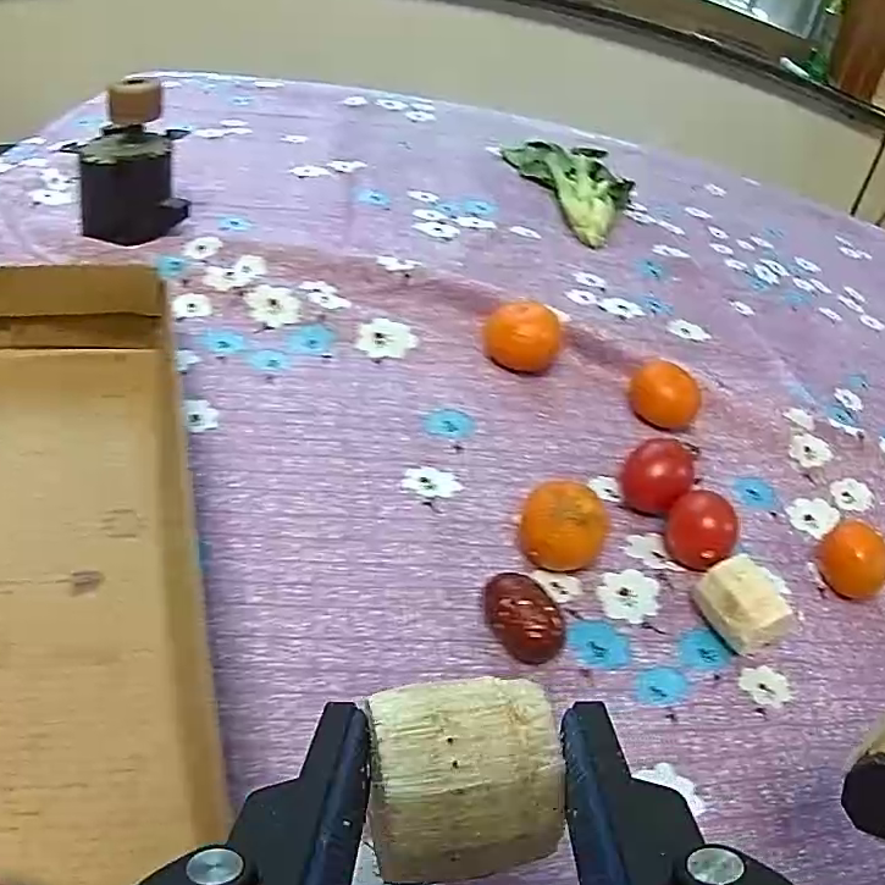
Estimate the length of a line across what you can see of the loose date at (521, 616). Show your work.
Real span: about 3.3 cm
Edge pixels: (490, 580), (557, 657)
Span in pixels = sqrt((557 - 490)^2 + (657 - 580)^2) = 102 px
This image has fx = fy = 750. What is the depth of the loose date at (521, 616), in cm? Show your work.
Distance = focal length * real span / span in pixels = 750 * 3.3 / 102 = 24.3 cm
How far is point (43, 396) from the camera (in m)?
0.27
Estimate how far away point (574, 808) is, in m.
0.10
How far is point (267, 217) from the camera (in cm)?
42.9
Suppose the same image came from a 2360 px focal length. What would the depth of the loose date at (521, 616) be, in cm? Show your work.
Distance = focal length * real span / span in pixels = 2360 * 3.3 / 102 = 76.4 cm
